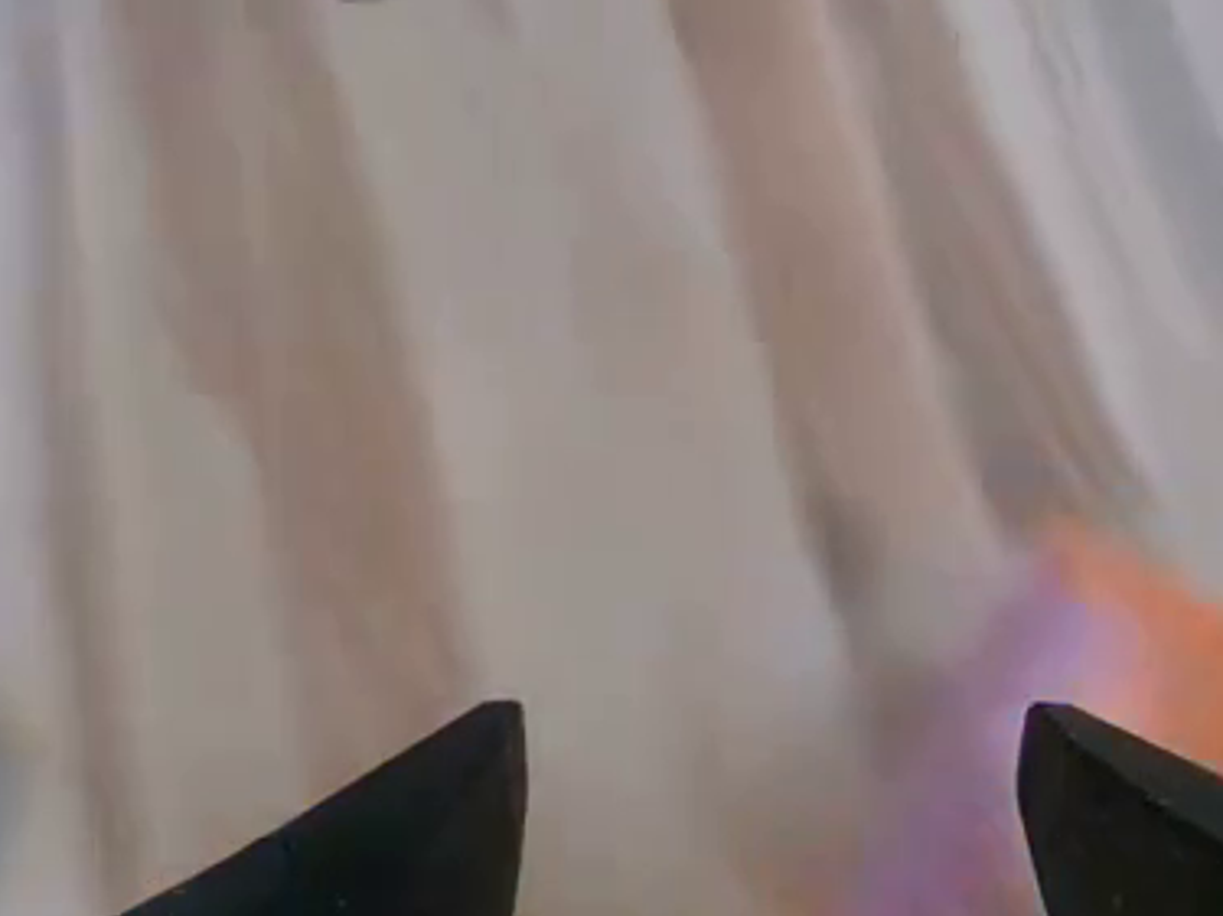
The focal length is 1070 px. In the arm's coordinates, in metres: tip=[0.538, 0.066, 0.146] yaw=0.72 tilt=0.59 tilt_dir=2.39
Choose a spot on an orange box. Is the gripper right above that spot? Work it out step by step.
Orange box: pixel (957, 806)
Going straight down, the gripper lands at: (759, 789)
Error right in the image ~ 0.045 m
Error up in the image ~ -0.003 m
Image right, in the arm's axes = (cos(yaw), sin(yaw)) = (cos(0.72), sin(0.72)) = (0.752, 0.659)
Image up, in the arm's axes = (-sin(yaw), cos(yaw)) = (-0.659, 0.752)
Move = error right * image right + error up * image up = 0.045 * (0.752, 0.659) + (-0.003) * (-0.659, 0.752) = (0.036, 0.027) m
Goal = tip + move = (0.538, 0.066) + (0.036, 0.027) = (0.574, 0.093) m
Distance to move = sqrt(0.036**2 + 0.027**2) = 0.045 m
Lined up (within 0.02 m)? 0.045 >= 0.02, so no
